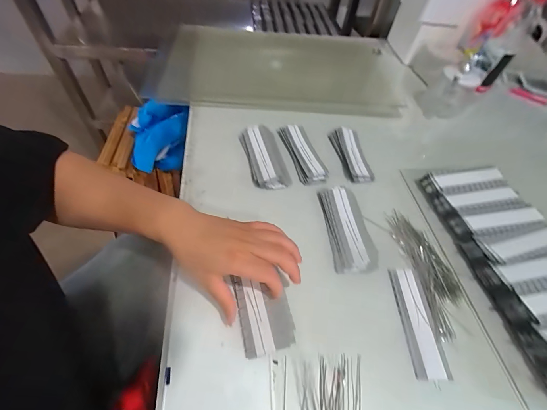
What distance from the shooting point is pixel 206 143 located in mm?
484

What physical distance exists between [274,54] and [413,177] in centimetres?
49.2

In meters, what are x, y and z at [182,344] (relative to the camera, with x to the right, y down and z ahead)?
(-0.098, 0.152, 0.285)

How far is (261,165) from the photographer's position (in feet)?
1.394

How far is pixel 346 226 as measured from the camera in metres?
0.380

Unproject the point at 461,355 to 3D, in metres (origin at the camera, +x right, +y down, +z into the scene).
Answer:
(0.218, 0.176, 0.306)

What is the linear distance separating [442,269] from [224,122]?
44.7cm

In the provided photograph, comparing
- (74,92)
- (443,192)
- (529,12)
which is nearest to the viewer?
(443,192)

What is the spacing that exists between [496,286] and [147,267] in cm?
48.0

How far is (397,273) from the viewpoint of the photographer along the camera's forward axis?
352mm

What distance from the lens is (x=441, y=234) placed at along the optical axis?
0.400 meters

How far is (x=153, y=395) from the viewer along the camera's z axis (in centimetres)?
46.8

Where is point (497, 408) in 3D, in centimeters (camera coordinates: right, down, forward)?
(24.3, 22.0, 28.5)

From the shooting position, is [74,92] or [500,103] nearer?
[500,103]

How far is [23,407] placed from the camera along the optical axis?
0.280 m

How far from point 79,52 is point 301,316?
1097mm

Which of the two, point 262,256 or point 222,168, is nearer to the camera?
point 262,256

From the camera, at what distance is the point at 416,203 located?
0.429 metres

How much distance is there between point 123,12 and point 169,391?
64.04 inches

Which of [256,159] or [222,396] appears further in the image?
[256,159]

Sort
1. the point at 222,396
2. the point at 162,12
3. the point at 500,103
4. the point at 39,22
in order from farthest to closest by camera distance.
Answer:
the point at 162,12 > the point at 39,22 > the point at 500,103 > the point at 222,396

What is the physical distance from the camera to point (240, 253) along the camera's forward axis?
0.265m

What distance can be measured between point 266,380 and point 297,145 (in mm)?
354
